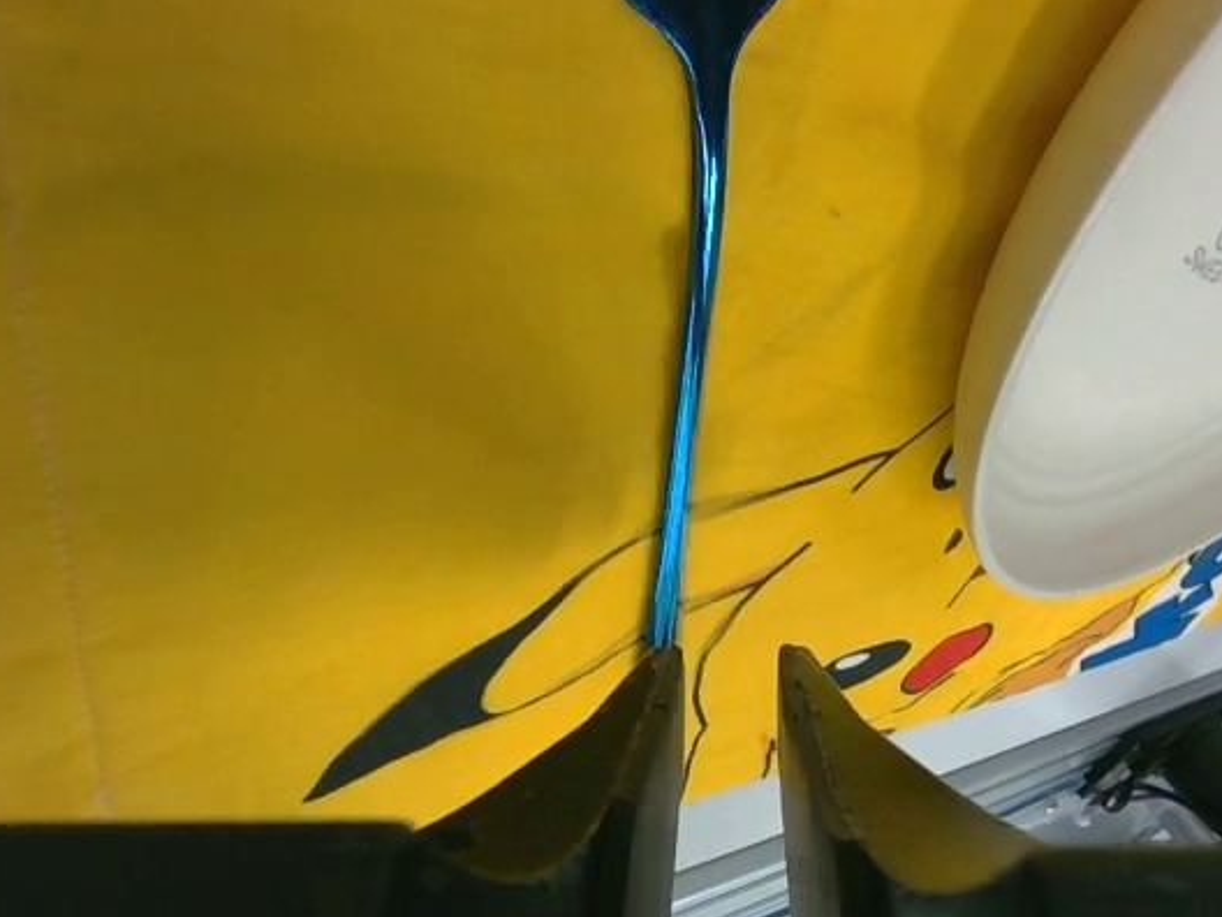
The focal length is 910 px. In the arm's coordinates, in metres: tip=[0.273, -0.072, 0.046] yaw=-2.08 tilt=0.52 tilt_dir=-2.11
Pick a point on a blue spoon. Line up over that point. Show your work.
Blue spoon: pixel (707, 24)
Where the gripper would land: (646, 539)
Gap right in the picture ≈ 0.015 m
Gap up in the picture ≈ 0.086 m
Picture right, in the arm's axes = (cos(yaw), sin(yaw)) = (cos(-2.08), sin(-2.08)) = (-0.487, -0.873)
Picture up, in the arm's axes = (-sin(yaw), cos(yaw)) = (0.873, -0.487)
Move = gap right × picture right + gap up × picture up = 0.015 × (-0.487, -0.873) + 0.086 × (0.873, -0.487) = (0.068, -0.055) m
New position = tip + move = (0.273, -0.072) + (0.068, -0.055) = (0.341, -0.127) m
Distance to move = √(0.068² + (-0.055)²) = 0.087 m
Lined up already (within 0.02 m)? 0.087 ≥ 0.02, so no
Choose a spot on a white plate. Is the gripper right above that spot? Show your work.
White plate: pixel (1216, 297)
Where the gripper would land: (646, 539)
Gap right in the picture ≈ 0.140 m
Gap up in the picture ≈ 0.005 m
Picture right, in the arm's axes = (cos(yaw), sin(yaw)) = (cos(-2.08), sin(-2.08)) = (-0.487, -0.873)
Picture up, in the arm's axes = (-sin(yaw), cos(yaw)) = (0.873, -0.487)
Move = gap right × picture right + gap up × picture up = 0.140 × (-0.487, -0.873) + 0.005 × (0.873, -0.487) = (-0.064, -0.125) m
New position = tip + move = (0.273, -0.072) + (-0.064, -0.125) = (0.209, -0.197) m
Distance to move = √((-0.064)² + (-0.125)²) = 0.140 m
Lined up (within 0.02 m)? 0.140 ≥ 0.02, so no
